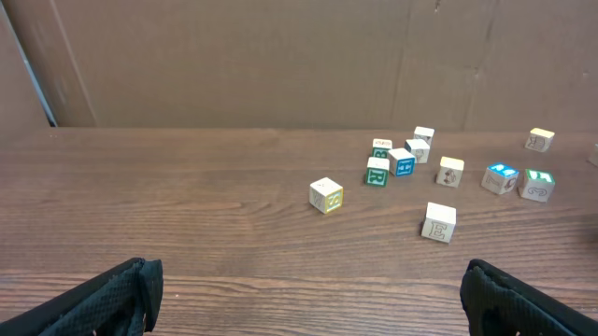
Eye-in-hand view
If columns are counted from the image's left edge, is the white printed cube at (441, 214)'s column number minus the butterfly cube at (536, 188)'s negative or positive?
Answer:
negative
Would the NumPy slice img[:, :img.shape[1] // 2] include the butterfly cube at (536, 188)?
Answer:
no
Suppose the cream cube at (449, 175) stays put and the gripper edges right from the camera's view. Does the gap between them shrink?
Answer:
yes
